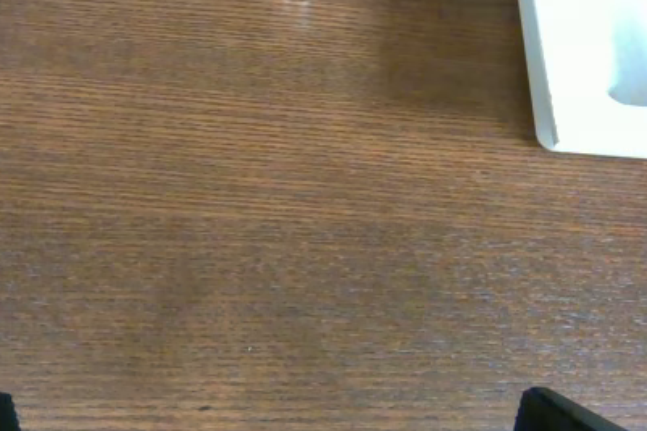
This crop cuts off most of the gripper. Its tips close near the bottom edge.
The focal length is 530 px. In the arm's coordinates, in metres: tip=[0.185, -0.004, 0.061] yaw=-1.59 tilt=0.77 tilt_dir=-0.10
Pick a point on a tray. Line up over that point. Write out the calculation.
Tray: at (531, 39)
Spot straight below the gripper: (248, 412)
Gap right in the image ≈ 0.086 m
Gap up in the image ≈ 0.115 m
Image right, in the arm's axes = (cos(yaw), sin(yaw)) = (cos(-1.59), sin(-1.59)) = (-0.019, -1.000)
Image up, in the arm's axes = (-sin(yaw), cos(yaw)) = (1.000, -0.019)
Move = gap right × image right + gap up × image up = 0.086 × (-0.019, -1.000) + 0.115 × (1.000, -0.019) = (0.113, -0.088) m
New position = tip + move = (0.185, -0.004) + (0.113, -0.088) = (0.298, -0.092) m
Length of the move = √(0.113² + (-0.088)²) = 0.143 m
Lined up to begin with (within 0.02 m)? 0.143 ≥ 0.02, so no
